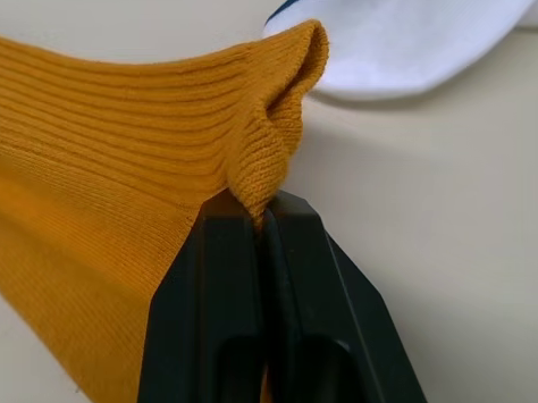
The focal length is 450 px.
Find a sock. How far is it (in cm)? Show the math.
Pixel: (67, 170)
Edges: (86, 391), (87, 61)
Size in the image = sqrt((87 - 86)**2 + (391 - 61)**2) = 330 px
Physical size ~ 9.7 cm
Distance = focal length * physical size / size in the image = 450 * 9.7 / 330 = 13.2 cm
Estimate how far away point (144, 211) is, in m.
0.119
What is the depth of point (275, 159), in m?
0.084
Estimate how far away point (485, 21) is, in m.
0.152
